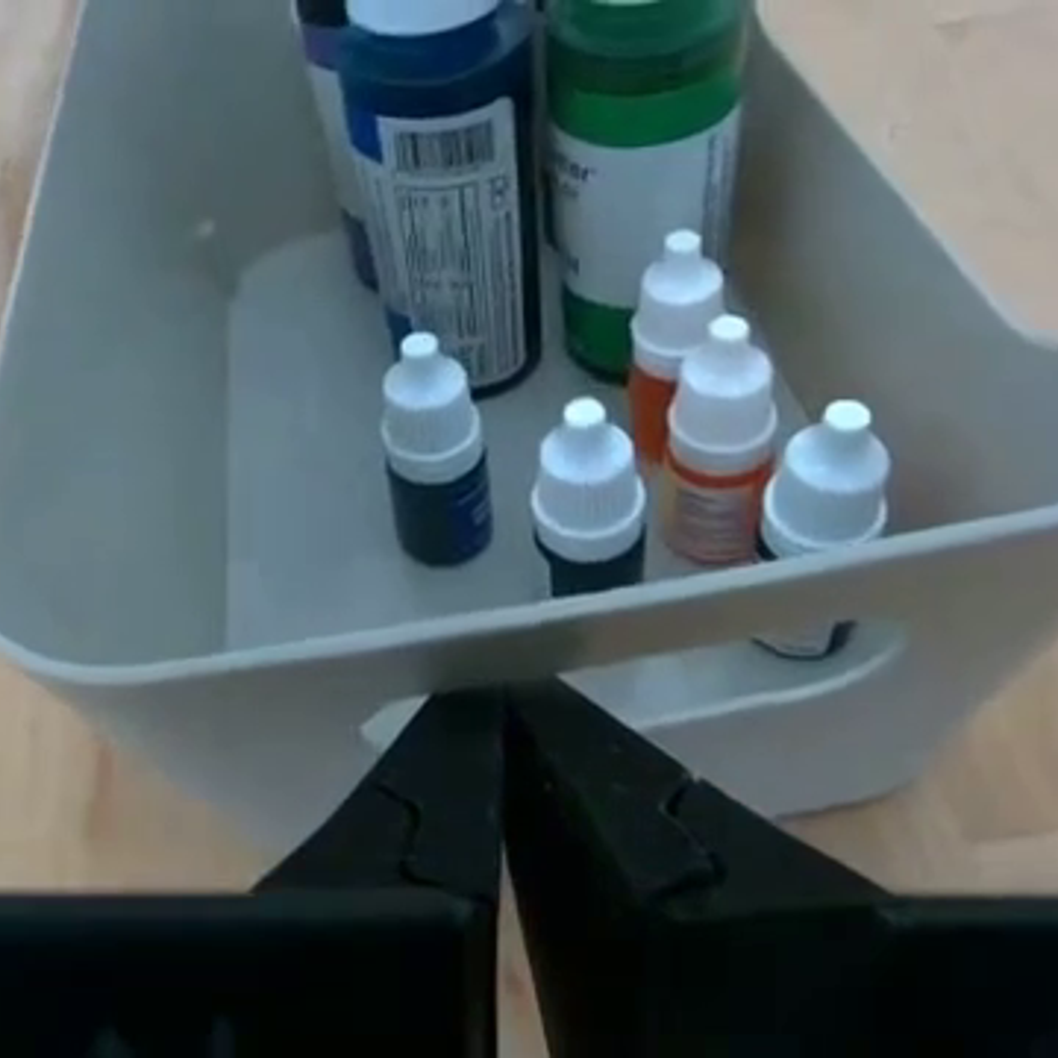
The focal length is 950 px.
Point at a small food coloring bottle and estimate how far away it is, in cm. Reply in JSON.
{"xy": [436, 468], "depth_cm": 16.7}
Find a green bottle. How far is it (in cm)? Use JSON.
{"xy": [645, 54], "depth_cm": 15.9}
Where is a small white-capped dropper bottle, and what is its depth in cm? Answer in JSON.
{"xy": [827, 495], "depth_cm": 13.3}
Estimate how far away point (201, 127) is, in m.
0.23
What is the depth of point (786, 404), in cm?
19.1
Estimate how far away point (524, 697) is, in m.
0.09
